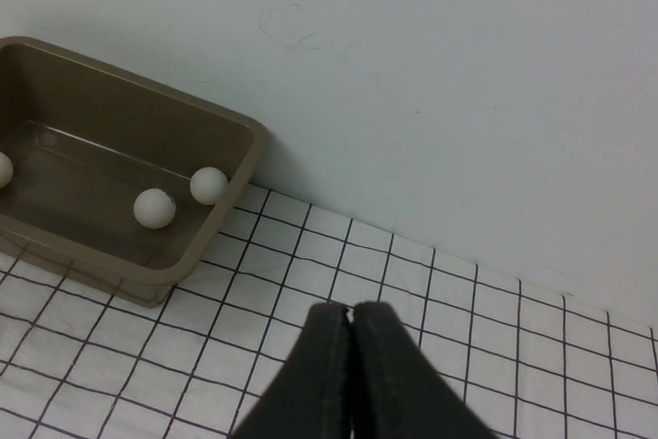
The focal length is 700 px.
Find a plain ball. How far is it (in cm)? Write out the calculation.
Position in the image: (155, 204)
Opposite edges: (139, 194), (168, 223)
Size in the image = √((168 − 139)² + (223 − 194)²) = 41 px
Actual size ≈ 4.0 cm
Depth = focal length × actual size / size in the image = 700 × 4.0 / 41 = 68.3 cm
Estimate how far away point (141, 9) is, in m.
0.687
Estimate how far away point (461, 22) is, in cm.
58.9
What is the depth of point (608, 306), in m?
0.750
